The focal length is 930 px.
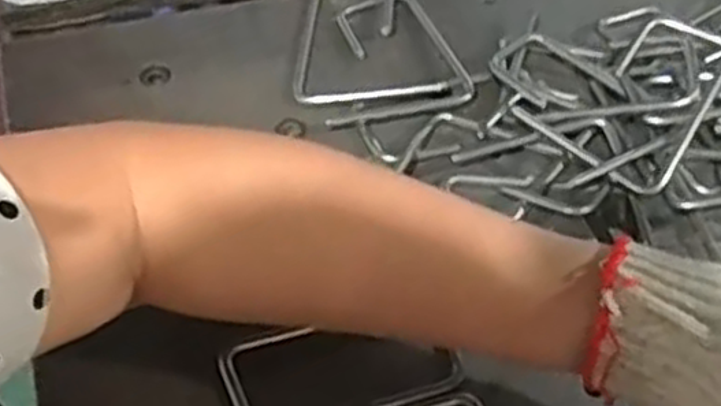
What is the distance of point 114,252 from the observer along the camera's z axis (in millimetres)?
347

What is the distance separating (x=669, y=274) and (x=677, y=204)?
0.158m

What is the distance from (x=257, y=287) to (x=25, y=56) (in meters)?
0.264

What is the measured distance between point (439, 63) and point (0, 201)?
11.48 inches

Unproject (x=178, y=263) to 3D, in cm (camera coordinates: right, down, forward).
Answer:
(-6.9, 2.3, 35.7)

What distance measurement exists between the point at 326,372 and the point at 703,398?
0.553 ft

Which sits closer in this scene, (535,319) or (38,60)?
(535,319)

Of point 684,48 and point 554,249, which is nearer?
point 554,249

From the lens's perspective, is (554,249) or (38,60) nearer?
(554,249)

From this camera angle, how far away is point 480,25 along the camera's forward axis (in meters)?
0.564

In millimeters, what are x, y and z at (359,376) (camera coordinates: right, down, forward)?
(0, 77, 409)

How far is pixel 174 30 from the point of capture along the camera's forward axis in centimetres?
54.5

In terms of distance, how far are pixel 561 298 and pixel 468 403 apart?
9.9cm

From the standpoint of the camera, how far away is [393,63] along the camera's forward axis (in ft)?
1.768

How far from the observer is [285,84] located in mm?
531

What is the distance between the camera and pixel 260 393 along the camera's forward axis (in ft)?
1.330

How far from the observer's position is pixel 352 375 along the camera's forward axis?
41.0cm

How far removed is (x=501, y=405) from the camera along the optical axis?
403 millimetres

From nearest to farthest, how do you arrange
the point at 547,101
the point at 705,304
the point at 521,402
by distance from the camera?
the point at 705,304 < the point at 521,402 < the point at 547,101

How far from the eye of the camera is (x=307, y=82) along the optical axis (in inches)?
20.61

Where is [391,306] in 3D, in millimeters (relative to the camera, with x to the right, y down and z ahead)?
(12, 39, 349)

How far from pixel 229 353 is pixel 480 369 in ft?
0.370

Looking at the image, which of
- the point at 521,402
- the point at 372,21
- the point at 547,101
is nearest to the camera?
the point at 521,402
